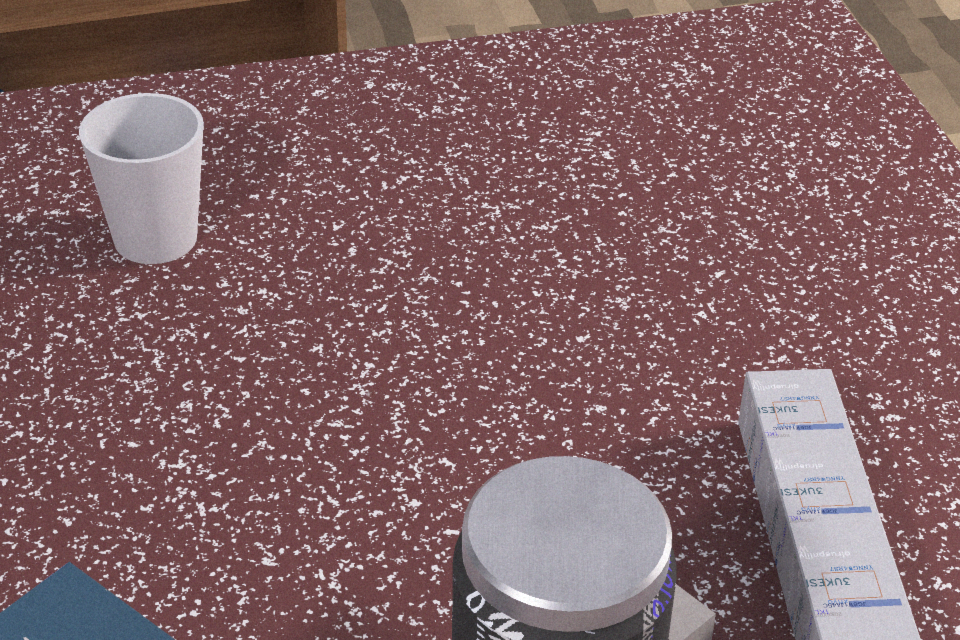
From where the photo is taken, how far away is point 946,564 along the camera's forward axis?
843 millimetres

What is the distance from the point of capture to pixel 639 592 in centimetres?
62.8

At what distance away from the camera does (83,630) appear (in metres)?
0.599

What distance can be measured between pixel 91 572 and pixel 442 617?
16.6 centimetres

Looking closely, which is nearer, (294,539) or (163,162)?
(294,539)

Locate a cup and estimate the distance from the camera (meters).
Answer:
(152, 187), 0.962 meters

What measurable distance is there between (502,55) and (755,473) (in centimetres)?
41.1

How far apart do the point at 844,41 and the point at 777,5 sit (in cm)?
6.1

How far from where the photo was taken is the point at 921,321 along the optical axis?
0.978 meters

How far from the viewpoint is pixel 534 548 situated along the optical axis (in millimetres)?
640

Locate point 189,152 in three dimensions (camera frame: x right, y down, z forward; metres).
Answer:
(-0.157, -0.091, 0.962)

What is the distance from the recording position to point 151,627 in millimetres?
600

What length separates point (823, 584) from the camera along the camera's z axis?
2.572 feet

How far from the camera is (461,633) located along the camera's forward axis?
662 millimetres

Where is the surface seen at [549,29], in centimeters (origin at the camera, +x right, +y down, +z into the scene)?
(4.7, -19.7, 120.5)

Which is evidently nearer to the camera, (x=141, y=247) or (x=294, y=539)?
(x=294, y=539)

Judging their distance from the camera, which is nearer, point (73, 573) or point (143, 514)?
point (73, 573)

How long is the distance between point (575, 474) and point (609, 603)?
0.205ft
